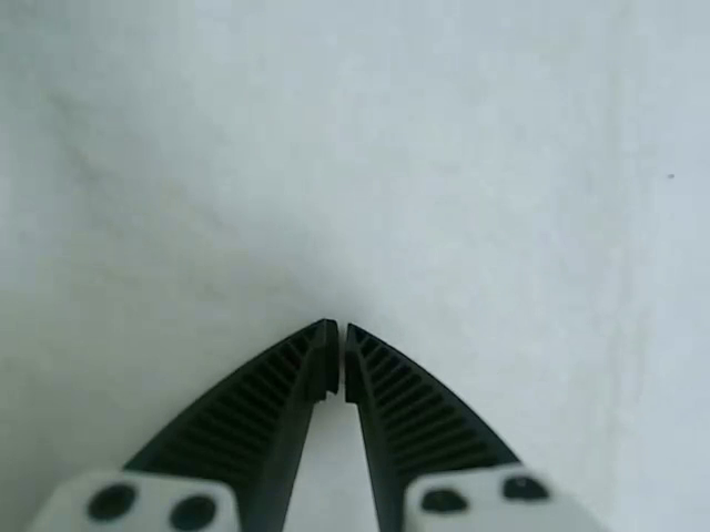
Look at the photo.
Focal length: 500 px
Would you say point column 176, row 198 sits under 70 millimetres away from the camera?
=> no
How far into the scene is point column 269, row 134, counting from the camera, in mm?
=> 119 millimetres
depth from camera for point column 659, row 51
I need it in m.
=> 0.117 metres
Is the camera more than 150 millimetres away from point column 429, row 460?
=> no
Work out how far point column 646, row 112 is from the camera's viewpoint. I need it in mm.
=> 119 millimetres
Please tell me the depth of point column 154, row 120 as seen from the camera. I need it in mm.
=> 119 millimetres
